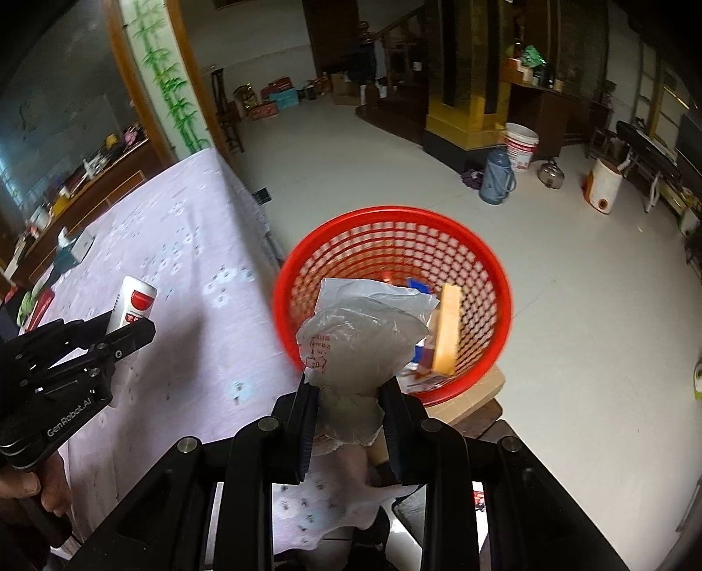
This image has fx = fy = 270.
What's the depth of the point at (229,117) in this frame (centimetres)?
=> 243.9
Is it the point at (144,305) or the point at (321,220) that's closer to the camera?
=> point at (144,305)
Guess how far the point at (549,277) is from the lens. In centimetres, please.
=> 110.8
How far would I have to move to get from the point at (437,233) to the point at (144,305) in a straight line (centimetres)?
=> 27.9
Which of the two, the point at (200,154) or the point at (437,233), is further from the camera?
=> point at (200,154)
